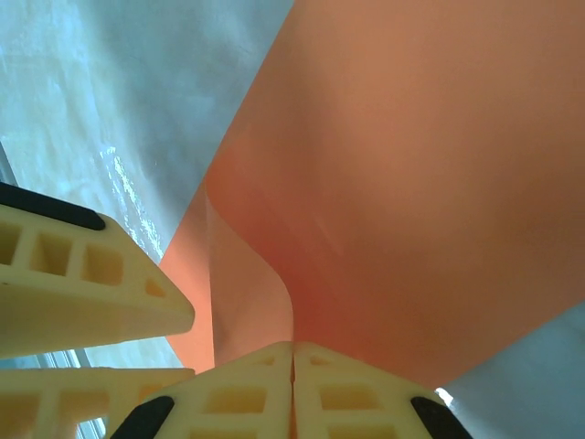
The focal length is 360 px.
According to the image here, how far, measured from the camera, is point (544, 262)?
7.1 cm

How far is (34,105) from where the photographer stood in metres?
0.209

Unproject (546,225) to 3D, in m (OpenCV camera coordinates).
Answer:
(0.050, 0.000, 0.070)

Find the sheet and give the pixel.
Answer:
(420, 183)

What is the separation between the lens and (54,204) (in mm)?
99

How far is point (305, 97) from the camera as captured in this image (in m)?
0.098

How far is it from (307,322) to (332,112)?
62 millimetres

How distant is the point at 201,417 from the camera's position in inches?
2.28

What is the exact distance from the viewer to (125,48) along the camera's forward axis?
5.70 inches

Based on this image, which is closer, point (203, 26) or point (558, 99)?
point (558, 99)

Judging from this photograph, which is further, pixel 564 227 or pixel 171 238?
pixel 171 238

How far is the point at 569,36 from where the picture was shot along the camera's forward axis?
0.208 feet

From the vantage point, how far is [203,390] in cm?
6.6

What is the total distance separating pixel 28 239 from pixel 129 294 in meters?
0.027

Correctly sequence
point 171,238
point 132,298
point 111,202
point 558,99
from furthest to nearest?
point 111,202 > point 171,238 > point 132,298 > point 558,99

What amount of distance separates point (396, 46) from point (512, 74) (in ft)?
0.083

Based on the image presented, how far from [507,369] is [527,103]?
56 mm

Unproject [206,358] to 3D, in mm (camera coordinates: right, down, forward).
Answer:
(-35, 55, 146)
